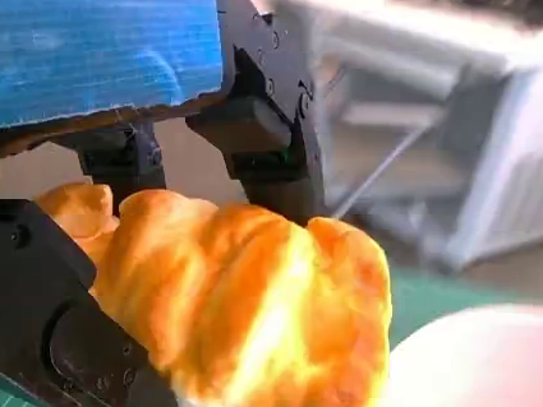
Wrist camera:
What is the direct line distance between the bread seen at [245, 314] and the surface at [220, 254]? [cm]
1.6 cm.
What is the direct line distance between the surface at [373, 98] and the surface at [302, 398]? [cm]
131.4 cm.
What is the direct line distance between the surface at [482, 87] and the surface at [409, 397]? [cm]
115.6 cm.
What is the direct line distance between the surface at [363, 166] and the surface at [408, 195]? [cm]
13.9 cm.
